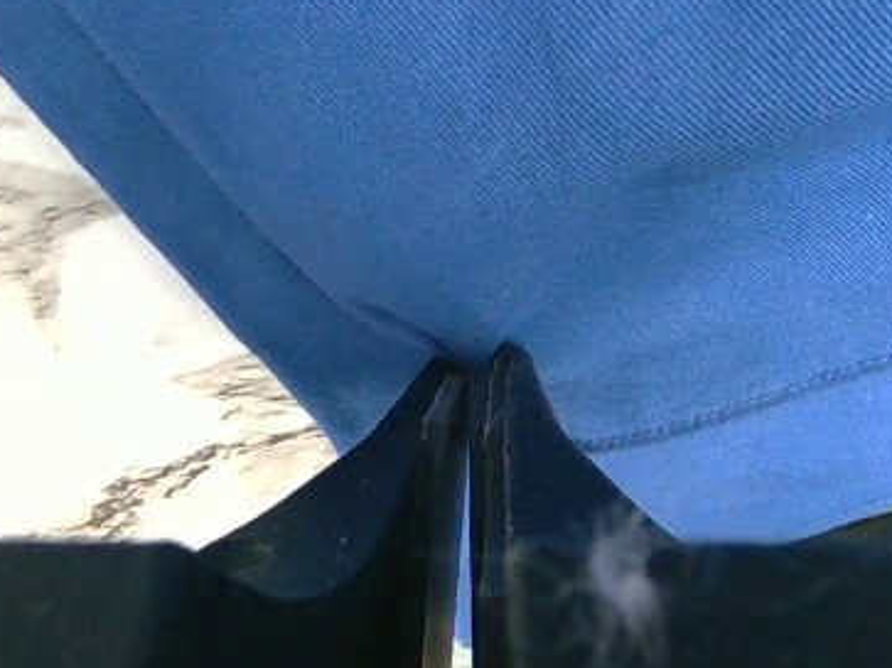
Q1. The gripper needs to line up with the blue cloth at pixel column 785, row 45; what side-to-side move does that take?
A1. 34 mm right.

